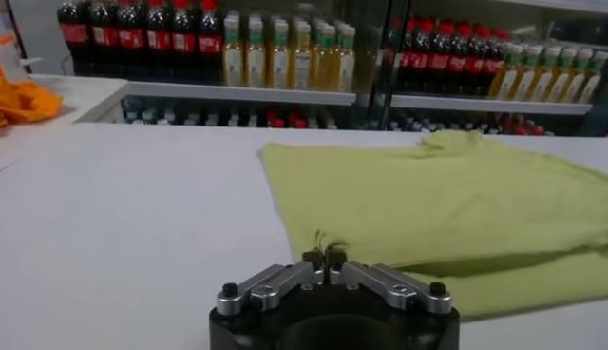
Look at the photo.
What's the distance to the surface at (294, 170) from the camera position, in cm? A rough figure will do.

41

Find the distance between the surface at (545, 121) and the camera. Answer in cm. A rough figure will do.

142

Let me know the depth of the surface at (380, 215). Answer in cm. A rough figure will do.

34

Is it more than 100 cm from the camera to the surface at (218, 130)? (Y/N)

N

